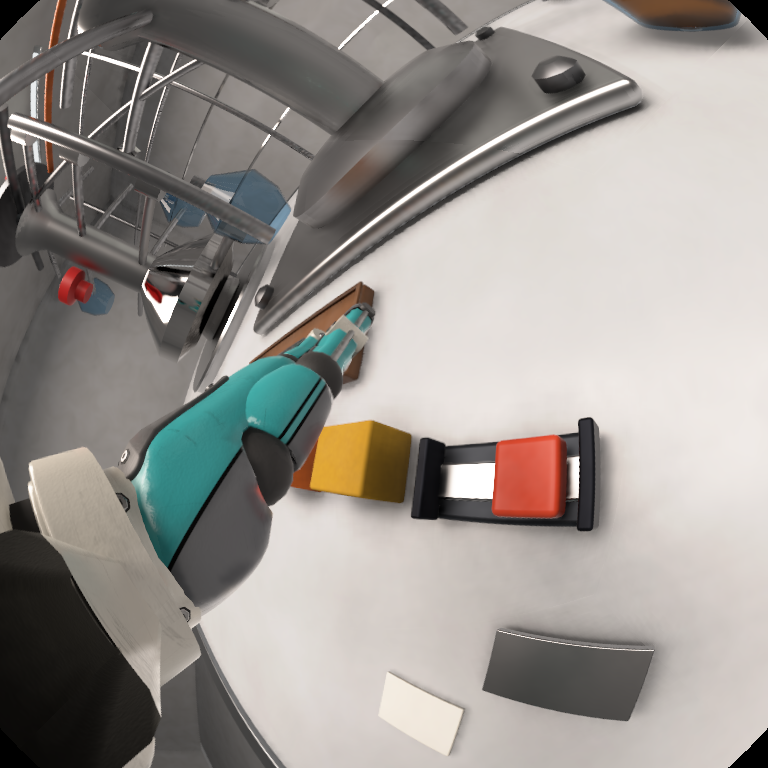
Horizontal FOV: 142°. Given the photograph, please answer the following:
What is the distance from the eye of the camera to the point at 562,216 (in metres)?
0.19

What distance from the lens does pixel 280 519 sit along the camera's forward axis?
1.157 feet

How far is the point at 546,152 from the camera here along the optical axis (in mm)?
223

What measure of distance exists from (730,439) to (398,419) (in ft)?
0.77

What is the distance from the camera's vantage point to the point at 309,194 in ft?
1.67

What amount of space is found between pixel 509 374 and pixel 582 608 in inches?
5.87

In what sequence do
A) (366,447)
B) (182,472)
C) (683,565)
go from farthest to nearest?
(366,447), (683,565), (182,472)

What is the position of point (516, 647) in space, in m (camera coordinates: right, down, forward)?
(0.068, 0.135, 0.109)

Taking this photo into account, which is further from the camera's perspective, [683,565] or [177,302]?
[177,302]

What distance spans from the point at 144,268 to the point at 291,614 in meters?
1.49

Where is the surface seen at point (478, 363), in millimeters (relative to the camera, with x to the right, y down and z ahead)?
(68, -15, 216)

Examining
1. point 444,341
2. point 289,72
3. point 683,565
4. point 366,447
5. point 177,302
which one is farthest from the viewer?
point 177,302

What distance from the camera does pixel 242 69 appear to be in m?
0.34

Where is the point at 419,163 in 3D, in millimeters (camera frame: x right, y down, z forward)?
(48, -296, 343)

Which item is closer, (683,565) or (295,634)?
(683,565)

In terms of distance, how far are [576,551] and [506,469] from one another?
2.39 inches

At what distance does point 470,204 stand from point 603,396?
24.9 centimetres

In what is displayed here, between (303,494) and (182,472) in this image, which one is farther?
(303,494)

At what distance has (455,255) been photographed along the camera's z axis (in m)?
0.28

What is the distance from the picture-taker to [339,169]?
423 millimetres

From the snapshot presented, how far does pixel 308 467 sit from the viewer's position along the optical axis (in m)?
0.30

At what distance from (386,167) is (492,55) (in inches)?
15.50

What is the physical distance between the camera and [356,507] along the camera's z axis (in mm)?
258
